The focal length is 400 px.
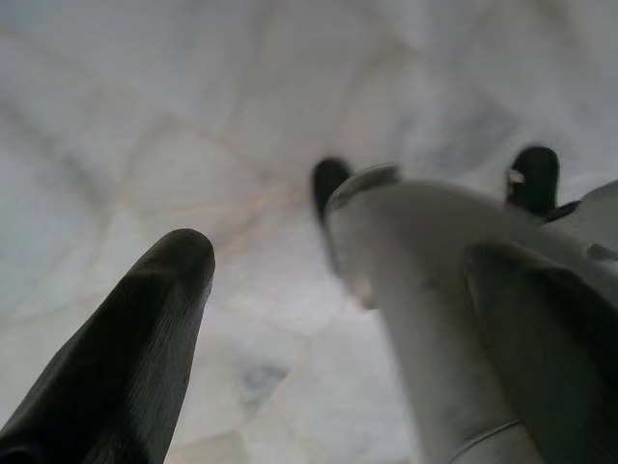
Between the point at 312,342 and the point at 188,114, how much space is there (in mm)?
397

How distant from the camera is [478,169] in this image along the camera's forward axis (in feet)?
1.949

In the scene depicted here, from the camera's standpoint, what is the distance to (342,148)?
1.905ft

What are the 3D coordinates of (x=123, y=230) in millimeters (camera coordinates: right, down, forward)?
(-288, -1, 599)

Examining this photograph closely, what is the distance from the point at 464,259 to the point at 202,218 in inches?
21.13

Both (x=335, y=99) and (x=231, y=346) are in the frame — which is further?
(x=231, y=346)

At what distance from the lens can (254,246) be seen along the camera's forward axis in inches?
23.82

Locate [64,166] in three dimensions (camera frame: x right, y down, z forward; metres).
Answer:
(-0.366, -0.095, 0.578)

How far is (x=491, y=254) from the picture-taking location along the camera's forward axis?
0.091m

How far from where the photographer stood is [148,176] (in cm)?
58.3

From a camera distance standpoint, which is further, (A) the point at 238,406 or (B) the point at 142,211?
(A) the point at 238,406

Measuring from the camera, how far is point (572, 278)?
74 millimetres

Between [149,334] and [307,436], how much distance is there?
27.39 inches

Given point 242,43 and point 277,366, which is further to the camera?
point 277,366

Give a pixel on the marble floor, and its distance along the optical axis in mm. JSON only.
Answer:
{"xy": [193, 127], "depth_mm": 571}

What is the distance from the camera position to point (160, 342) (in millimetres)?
66

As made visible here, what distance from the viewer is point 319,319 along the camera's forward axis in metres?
0.628

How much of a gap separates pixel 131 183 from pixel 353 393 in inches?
19.16
